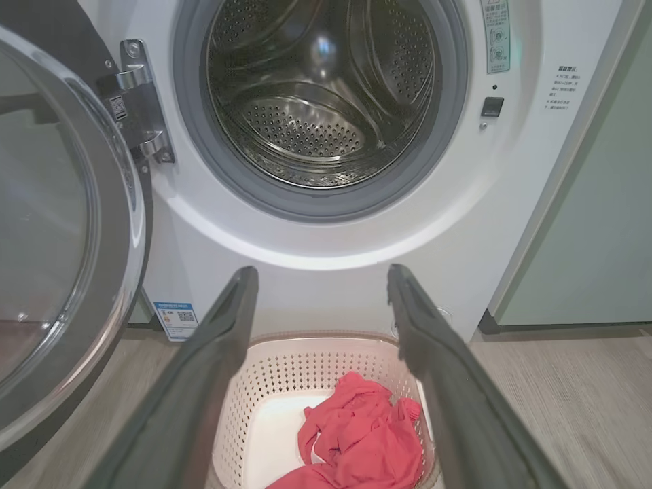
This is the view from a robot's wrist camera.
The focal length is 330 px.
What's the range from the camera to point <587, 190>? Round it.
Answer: Approx. 44 cm.
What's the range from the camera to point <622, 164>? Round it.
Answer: Approx. 41 cm.
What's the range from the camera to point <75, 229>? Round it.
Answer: Approx. 31 cm.
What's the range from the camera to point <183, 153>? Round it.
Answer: Approx. 42 cm.
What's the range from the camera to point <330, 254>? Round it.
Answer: Approx. 53 cm.
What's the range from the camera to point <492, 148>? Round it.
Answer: Approx. 41 cm.
